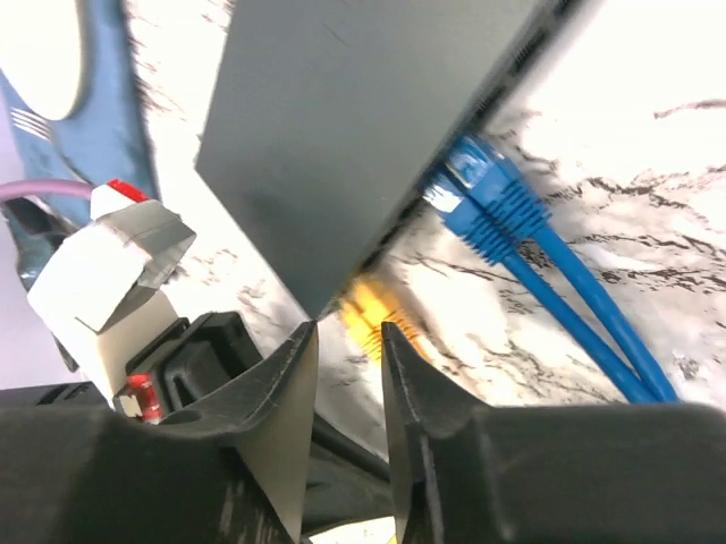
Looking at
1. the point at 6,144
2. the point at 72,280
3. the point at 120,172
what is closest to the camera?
the point at 72,280

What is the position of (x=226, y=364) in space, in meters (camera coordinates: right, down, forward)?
(-0.064, 0.041, 0.203)

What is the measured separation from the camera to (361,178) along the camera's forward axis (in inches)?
5.82

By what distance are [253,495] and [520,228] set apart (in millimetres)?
100

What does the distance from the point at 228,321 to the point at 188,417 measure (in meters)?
0.138

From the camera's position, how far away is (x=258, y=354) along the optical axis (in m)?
0.221

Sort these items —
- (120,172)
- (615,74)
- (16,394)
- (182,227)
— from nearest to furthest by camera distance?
(615,74) → (182,227) → (16,394) → (120,172)

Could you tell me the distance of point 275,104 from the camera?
0.165 m

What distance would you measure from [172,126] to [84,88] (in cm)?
8.9

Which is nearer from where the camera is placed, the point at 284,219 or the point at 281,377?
the point at 281,377

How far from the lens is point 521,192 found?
0.126 metres

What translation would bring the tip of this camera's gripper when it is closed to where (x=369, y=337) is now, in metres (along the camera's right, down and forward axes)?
(0.007, 0.006, 0.036)

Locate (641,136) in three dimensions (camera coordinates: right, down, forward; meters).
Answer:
(0.071, -0.036, 0.114)

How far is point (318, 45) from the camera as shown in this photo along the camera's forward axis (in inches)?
5.59

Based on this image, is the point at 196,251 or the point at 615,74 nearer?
the point at 615,74

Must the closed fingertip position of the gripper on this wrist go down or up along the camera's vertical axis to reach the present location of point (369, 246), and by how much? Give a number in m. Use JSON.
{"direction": "up", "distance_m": 0.030}

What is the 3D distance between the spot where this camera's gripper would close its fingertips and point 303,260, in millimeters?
48

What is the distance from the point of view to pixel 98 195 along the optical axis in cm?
16.2

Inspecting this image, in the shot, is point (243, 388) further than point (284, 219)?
No

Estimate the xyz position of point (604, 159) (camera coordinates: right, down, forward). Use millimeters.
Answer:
(66, -32, 122)

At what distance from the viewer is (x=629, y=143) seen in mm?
117

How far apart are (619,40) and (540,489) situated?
12.0 centimetres

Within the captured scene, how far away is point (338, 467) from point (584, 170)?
0.156m

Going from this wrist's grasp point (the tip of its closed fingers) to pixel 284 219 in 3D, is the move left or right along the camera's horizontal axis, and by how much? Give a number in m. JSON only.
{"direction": "left", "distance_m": 0.028}

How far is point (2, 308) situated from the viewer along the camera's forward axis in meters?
0.557

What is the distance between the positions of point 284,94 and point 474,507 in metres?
0.153

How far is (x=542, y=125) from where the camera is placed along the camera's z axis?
0.129 metres
